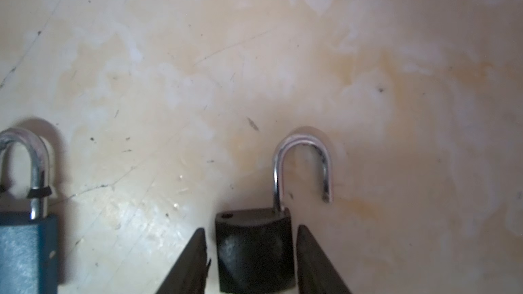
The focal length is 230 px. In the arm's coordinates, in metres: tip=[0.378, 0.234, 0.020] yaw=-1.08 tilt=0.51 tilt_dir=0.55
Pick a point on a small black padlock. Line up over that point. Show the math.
Small black padlock: at (252, 233)
Where the gripper would land: (245, 243)
Gap right in the picture ≈ 0.002 m
Gap up in the picture ≈ 0.007 m
Picture right, in the arm's axes = (cos(yaw), sin(yaw)) = (cos(-1.08), sin(-1.08)) = (0.471, -0.882)
Picture up, in the arm's axes = (-sin(yaw), cos(yaw)) = (0.882, 0.471)
Move = gap right × picture right + gap up × picture up = 0.002 × (0.471, -0.882) + 0.007 × (0.882, 0.471) = (0.007, 0.002) m
Goal = tip + move = (0.378, 0.234) + (0.007, 0.002) = (0.385, 0.236) m
Distance to move = √(0.007² + 0.002²) = 0.007 m
Lined up already (within 0.02 m)? 0.007 < 0.02, so yes
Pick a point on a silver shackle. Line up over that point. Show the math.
Silver shackle: at (295, 139)
Where the gripper would land: (245, 243)
Gap right in the picture ≈ 0.021 m
Gap up in the picture ≈ 0.040 m
Picture right, in the arm's axes = (cos(yaw), sin(yaw)) = (cos(-1.08), sin(-1.08)) = (0.471, -0.882)
Picture up, in the arm's axes = (-sin(yaw), cos(yaw)) = (0.882, 0.471)
Move = gap right × picture right + gap up × picture up = 0.021 × (0.471, -0.882) + 0.040 × (0.882, 0.471) = (0.045, 0.000) m
Goal = tip + move = (0.378, 0.234) + (0.045, 0.000) = (0.423, 0.234) m
Distance to move = √(0.045² + 0.000²) = 0.045 m
Lined up already (within 0.02 m)? 0.045 ≥ 0.02, so no
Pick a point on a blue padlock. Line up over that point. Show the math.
Blue padlock: at (9, 241)
Where the gripper would land: (245, 243)
Gap right in the picture ≈ -0.097 m
Gap up in the picture ≈ 0.001 m
Picture right, in the arm's axes = (cos(yaw), sin(yaw)) = (cos(-1.08), sin(-1.08)) = (0.471, -0.882)
Picture up, in the arm's axes = (-sin(yaw), cos(yaw)) = (0.882, 0.471)
Move = gap right × picture right + gap up × picture up = -0.097 × (0.471, -0.882) + 0.001 × (0.882, 0.471) = (-0.045, 0.086) m
Goal = tip + move = (0.378, 0.234) + (-0.045, 0.086) = (0.333, 0.320) m
Distance to move = √((-0.045)² + 0.086²) = 0.097 m
Lined up already (within 0.02 m)? 0.097 ≥ 0.02, so no
